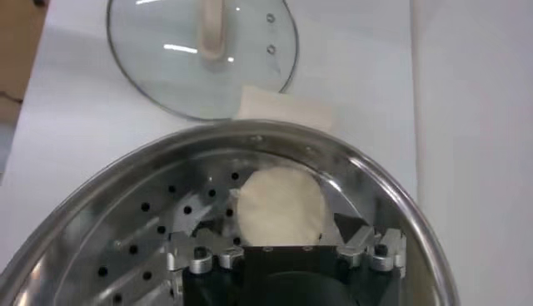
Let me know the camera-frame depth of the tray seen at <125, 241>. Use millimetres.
209 millimetres.

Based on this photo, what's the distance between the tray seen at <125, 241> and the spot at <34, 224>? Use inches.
7.7 inches.

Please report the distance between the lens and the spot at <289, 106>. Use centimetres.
25.7 centimetres.

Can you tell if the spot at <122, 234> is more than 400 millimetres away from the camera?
No.

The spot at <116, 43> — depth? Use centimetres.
38.3 centimetres.

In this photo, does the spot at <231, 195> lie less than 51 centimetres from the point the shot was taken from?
Yes.

